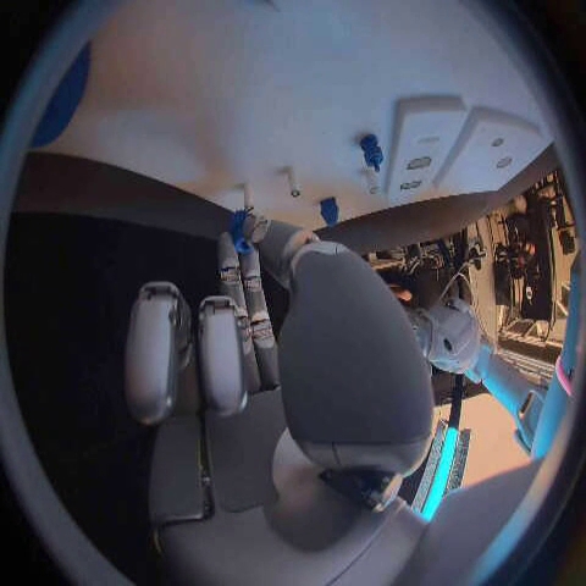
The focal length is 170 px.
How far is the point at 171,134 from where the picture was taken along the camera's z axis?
6.3cm

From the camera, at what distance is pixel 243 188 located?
135 millimetres

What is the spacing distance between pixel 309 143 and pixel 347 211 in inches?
5.44

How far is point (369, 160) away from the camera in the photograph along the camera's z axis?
0.098 metres

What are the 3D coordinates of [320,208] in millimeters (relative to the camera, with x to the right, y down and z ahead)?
(41, -87, 200)

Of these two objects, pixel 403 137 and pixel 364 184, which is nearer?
pixel 403 137

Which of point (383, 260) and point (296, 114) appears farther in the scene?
point (383, 260)

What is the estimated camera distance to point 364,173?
0.136 meters

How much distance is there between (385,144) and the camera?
97mm

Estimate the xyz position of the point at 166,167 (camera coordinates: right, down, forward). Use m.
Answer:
(-0.087, -0.071, 0.084)

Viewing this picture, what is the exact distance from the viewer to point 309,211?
205 mm

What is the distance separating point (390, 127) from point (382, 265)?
59.48 inches

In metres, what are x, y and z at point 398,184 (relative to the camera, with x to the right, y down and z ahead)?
(0.119, -0.094, 0.140)

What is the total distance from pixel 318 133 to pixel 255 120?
0.042m

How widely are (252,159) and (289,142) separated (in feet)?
0.097

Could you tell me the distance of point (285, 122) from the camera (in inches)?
3.11

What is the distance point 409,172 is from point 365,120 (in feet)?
0.253

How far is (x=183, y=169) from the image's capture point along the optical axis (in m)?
0.092

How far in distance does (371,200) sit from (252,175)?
0.511 ft

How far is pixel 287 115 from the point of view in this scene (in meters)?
0.074

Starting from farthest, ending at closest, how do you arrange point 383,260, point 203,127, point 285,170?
1. point 383,260
2. point 285,170
3. point 203,127

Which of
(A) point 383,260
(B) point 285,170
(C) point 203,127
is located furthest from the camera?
(A) point 383,260

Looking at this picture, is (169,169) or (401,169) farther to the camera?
(401,169)
